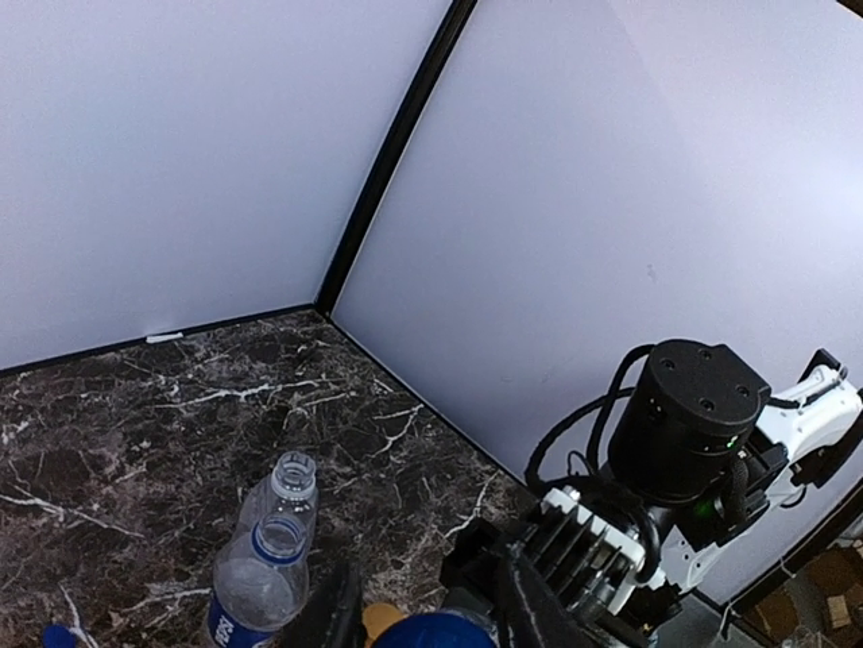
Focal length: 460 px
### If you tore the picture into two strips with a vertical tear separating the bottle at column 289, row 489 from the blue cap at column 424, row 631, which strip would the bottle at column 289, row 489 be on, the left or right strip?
left

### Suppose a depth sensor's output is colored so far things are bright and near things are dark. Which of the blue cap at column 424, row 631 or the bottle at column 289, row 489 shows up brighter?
the bottle

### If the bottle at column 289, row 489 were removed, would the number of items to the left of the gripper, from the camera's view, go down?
yes

